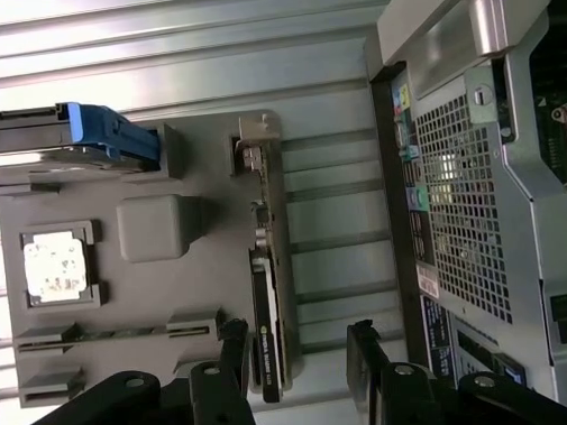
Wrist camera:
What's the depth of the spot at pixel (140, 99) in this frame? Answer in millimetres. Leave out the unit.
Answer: 337
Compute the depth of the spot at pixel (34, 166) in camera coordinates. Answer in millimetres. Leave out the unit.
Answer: 203
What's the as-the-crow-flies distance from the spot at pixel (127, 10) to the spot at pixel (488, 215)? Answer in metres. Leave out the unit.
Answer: 0.296
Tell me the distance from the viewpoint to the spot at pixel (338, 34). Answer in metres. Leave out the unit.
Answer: 0.337
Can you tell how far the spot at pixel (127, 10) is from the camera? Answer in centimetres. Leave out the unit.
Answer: 33.4
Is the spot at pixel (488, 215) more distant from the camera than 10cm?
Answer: Yes
